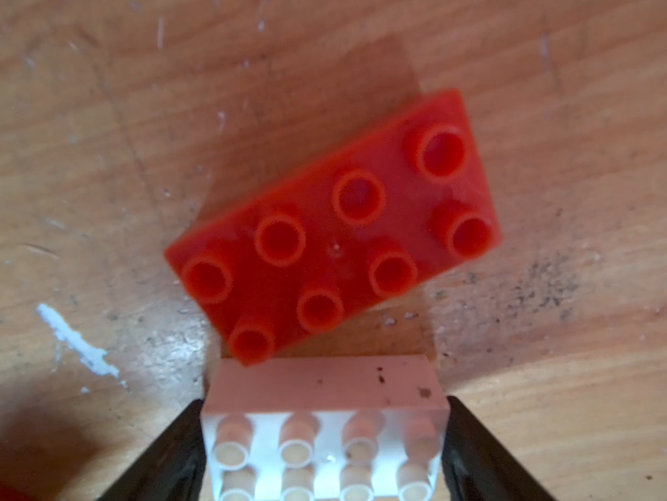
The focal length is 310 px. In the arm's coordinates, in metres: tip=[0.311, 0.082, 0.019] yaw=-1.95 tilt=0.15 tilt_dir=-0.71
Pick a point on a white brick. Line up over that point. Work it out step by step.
White brick: at (323, 456)
Where the gripper would land: (328, 415)
Offset right in the image ≈ -0.002 m
Offset up in the image ≈ -0.001 m
Image right, in the arm's axes = (cos(yaw), sin(yaw)) = (cos(-1.95), sin(-1.95)) = (-0.370, -0.929)
Image up, in the arm's axes = (-sin(yaw), cos(yaw)) = (0.929, -0.370)
Move = offset right × image right + offset up × image up = -0.002 × (-0.370, -0.929) + (-0.001) × (0.929, -0.370) = (0.000, 0.002) m
Goal = tip + move = (0.311, 0.082) + (0.000, 0.002) = (0.311, 0.084) m
Distance to move = √(0.000² + 0.002²) = 0.002 m
Lined up before the move (within 0.02 m)? 0.002 < 0.02, so yes
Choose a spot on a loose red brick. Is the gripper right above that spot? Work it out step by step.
Loose red brick: at (334, 229)
Where the gripper would land: (328, 415)
Offset right in the image ≈ 0.000 m
Offset up in the image ≈ 0.061 m
Image right, in the arm's axes = (cos(yaw), sin(yaw)) = (cos(-1.95), sin(-1.95)) = (-0.370, -0.929)
Image up, in the arm's axes = (-sin(yaw), cos(yaw)) = (0.929, -0.370)
Move = offset right × image right + offset up × image up = 0.000 × (-0.370, -0.929) + 0.061 × (0.929, -0.370) = (0.057, -0.023) m
Goal = tip + move = (0.311, 0.082) + (0.057, -0.023) = (0.368, 0.059) m
Distance to move = √(0.057² + (-0.023)²) = 0.061 m
Lined up (within 0.02 m)? 0.061 ≥ 0.02, so no
